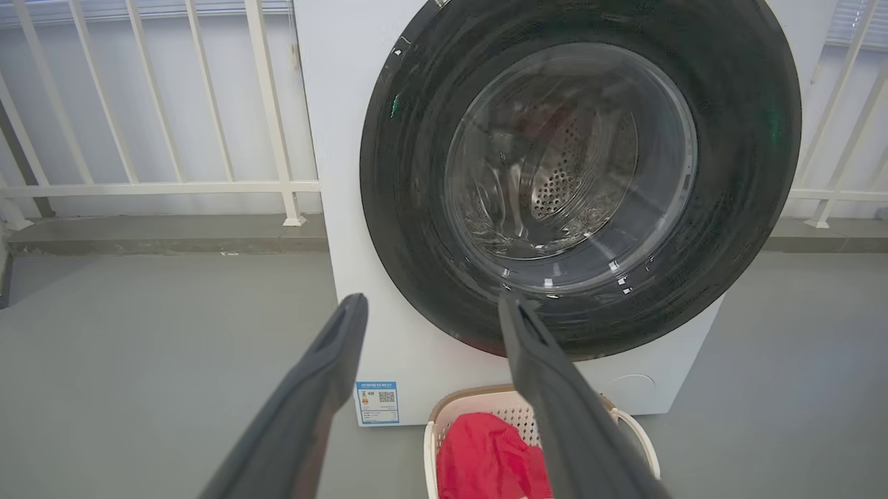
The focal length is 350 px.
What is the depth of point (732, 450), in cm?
56.1
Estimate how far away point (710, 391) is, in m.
0.668
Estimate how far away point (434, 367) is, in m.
0.539
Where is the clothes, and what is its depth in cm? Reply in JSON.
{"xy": [486, 457], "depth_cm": 44.1}
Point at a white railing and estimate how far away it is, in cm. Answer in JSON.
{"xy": [160, 186], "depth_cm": 111.4}
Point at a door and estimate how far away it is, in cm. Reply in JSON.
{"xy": [409, 207], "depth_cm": 39.8}
